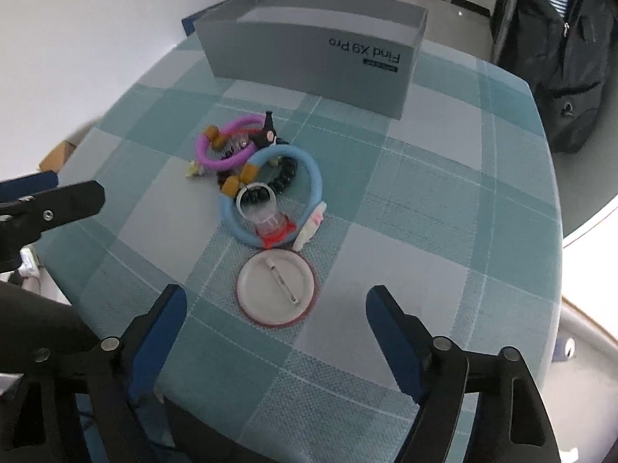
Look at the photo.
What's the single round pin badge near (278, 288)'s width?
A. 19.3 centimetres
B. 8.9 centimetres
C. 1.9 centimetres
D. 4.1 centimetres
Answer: D
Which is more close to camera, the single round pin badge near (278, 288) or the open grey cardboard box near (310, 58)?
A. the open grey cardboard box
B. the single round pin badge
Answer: B
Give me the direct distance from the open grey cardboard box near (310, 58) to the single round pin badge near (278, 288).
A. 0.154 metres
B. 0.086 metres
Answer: A
